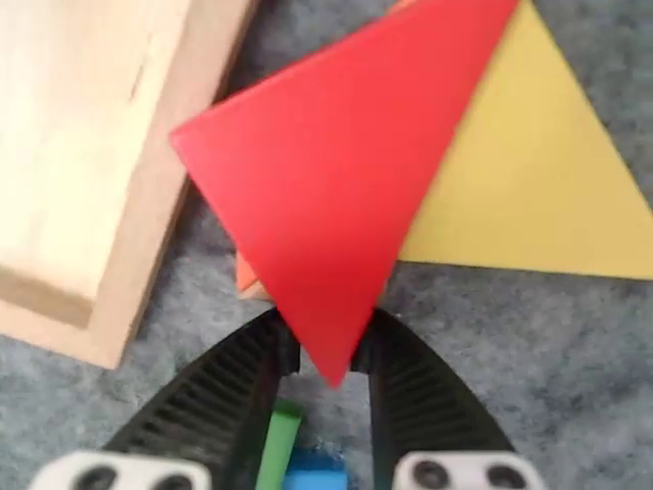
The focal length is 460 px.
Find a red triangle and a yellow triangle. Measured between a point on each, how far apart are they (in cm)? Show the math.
Red triangle: at (313, 163), depth ≈ 8.9 cm
Yellow triangle: at (534, 191), depth ≈ 10.0 cm
Difference in the image plane ≈ 4.7 cm
Depth difference = 10.0 − 8.9 = 1.1 cm
Total distance = √(difference in the image plane² + depth difference²) = √(4.7² + 1.1²) = 4.8 cm
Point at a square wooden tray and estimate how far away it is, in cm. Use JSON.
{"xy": [100, 76], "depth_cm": 9.7}
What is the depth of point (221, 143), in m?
0.09
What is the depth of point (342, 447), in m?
0.14
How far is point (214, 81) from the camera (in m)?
0.09
